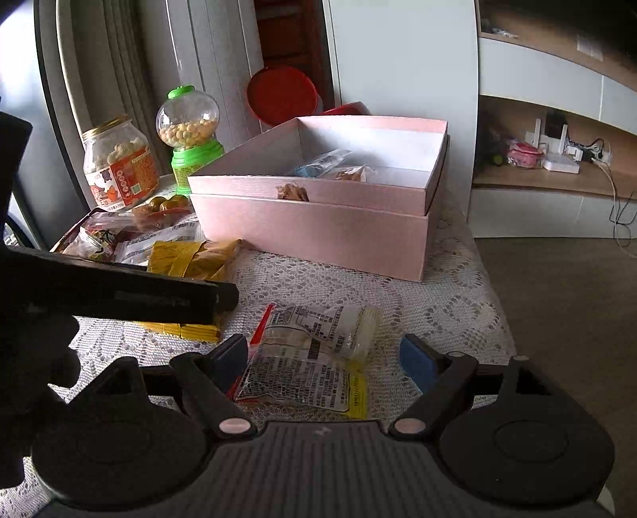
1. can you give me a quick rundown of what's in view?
there's a table with a lacy white cloth, holding a big box, some snack packets, a plastic jar and a small candy dispenser. black gripper parts fill the bottom and left of the view. behind it are pale cabinets and a shelf with a few odds and ends on it.
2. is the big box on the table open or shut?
it's open at the top.
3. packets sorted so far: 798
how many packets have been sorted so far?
798 packets
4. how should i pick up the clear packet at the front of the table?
grip it gently by the sides so you don't crush what's inside or tear the plastic.
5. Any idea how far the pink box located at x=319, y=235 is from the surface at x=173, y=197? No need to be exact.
23 cm
